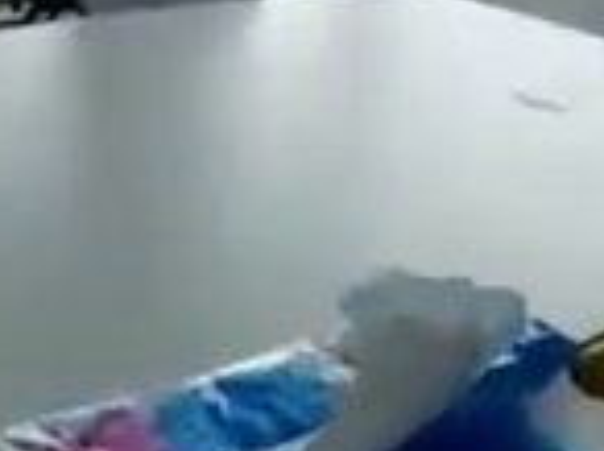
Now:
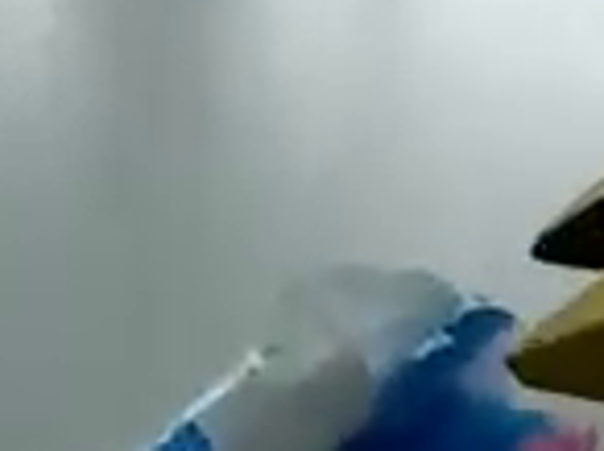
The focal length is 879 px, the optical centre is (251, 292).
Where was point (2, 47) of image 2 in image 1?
[60, 158]
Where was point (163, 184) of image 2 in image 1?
[211, 282]
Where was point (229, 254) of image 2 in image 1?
[266, 336]
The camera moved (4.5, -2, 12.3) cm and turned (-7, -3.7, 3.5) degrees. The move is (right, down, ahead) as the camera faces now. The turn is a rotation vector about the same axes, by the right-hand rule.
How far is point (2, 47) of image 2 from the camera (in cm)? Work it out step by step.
Match in image 1: (60, 158)
Lens distortion: too large to triangulate
Estimated depth: about 51.9 cm
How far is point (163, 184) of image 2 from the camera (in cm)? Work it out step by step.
Match in image 1: (211, 282)
Lens distortion: small
Without the rotation = (211, 282) rotated by (7, 3.7, -3.5) degrees = (264, 175)
Shift in x = 264 - 163 = 101 px
Pixels from centre = 264 - 251 = 13 px
Depth = (focal length * move right - pixels from centre * move ahead) / shift = (879 * 4.5 - 13 * 12.3) / 101 = (3955.5 - 159.9) / 101 = 3795.6 / 101 = 37.6 cm
